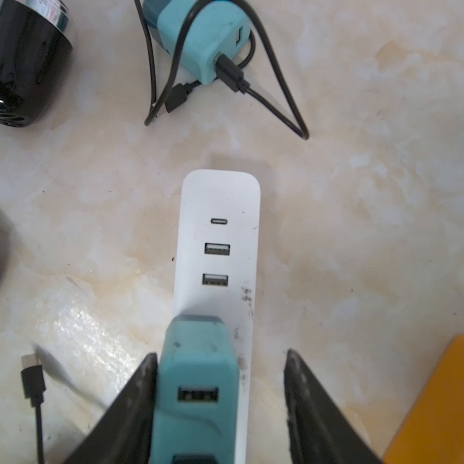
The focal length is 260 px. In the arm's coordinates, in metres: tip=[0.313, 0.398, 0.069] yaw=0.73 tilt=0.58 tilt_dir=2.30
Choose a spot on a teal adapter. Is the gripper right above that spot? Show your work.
Teal adapter: at (180, 424)
Going straight down, the gripper lands at: (223, 370)
Gap right in the picture: about -0.012 m
Gap up in the picture: about -0.006 m
Picture right, in the arm's axes = (cos(yaw), sin(yaw)) = (cos(0.73), sin(0.73)) = (0.745, 0.667)
Picture up, in the arm's axes = (-sin(yaw), cos(yaw)) = (-0.667, 0.745)
Move = gap right * picture right + gap up * picture up = -0.012 * (0.745, 0.667) + (-0.006) * (-0.667, 0.745) = (-0.005, -0.012) m
Goal = tip + move = (0.313, 0.398) + (-0.005, -0.012) = (0.308, 0.386) m
Length of the move = sqrt((-0.005)^2 + (-0.012)^2) = 0.013 m
Lined up (within 0.02 m)? 0.013 < 0.02, so yes
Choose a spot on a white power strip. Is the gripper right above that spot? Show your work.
White power strip: at (221, 195)
Going straight down, the gripper lands at: (223, 370)
Gap right in the picture: about -0.001 m
Gap up in the picture: about 0.067 m
Picture right, in the arm's axes = (cos(yaw), sin(yaw)) = (cos(0.73), sin(0.73)) = (0.745, 0.667)
Picture up, in the arm's axes = (-sin(yaw), cos(yaw)) = (-0.667, 0.745)
Move = gap right * picture right + gap up * picture up = -0.001 * (0.745, 0.667) + 0.067 * (-0.667, 0.745) = (-0.045, 0.049) m
Goal = tip + move = (0.313, 0.398) + (-0.045, 0.049) = (0.268, 0.447) m
Length of the move = sqrt((-0.045)^2 + 0.049^2) = 0.067 m
Lined up (within 0.02 m)? 0.067 >= 0.02, so no
